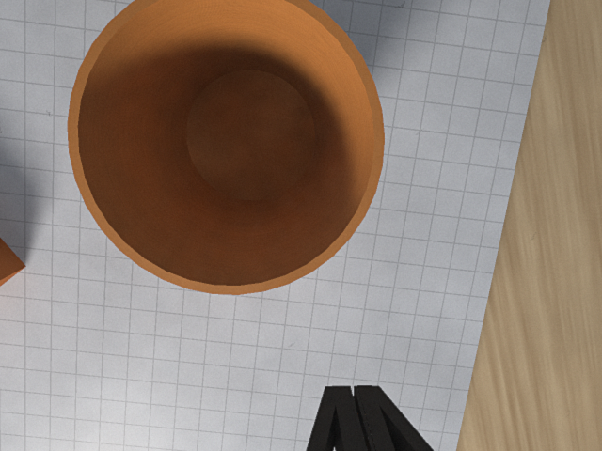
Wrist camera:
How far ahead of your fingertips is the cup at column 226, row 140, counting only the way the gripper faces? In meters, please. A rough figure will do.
Approx. 0.13 m
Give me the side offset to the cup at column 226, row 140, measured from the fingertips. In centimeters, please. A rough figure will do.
Left: 4 cm
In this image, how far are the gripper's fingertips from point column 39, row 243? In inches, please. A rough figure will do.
Approx. 7 in
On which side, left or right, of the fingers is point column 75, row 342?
Left
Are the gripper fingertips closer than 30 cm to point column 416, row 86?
Yes
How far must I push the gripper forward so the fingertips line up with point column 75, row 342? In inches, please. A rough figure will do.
Approx. 5 in
